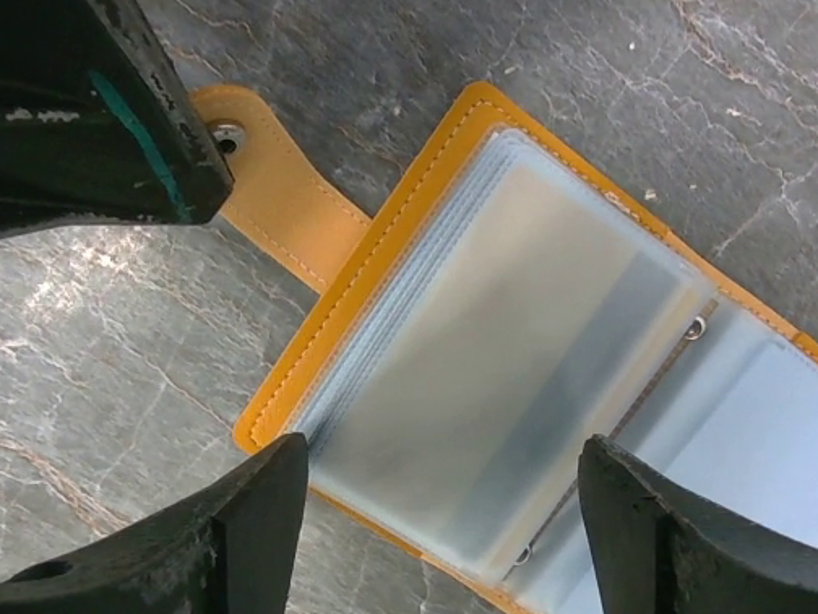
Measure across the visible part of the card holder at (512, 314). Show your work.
Actual size ≈ 10.1 cm
Edge pixels: (462, 579), (710, 265)
Apparent size = √((710 − 462)² + (579 − 265)²) = 400 px
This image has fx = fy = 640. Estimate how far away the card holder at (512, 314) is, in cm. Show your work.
Distance from the camera = focal length × actual size / apparent size = 640 × 10.1 / 400 = 16.2 cm
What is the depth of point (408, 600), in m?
0.173
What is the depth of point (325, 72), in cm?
14.2
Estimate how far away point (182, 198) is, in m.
0.115
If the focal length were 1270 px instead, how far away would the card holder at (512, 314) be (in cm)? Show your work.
Distance from the camera = focal length × actual size / apparent size = 1270 × 10.1 / 400 = 32.1 cm
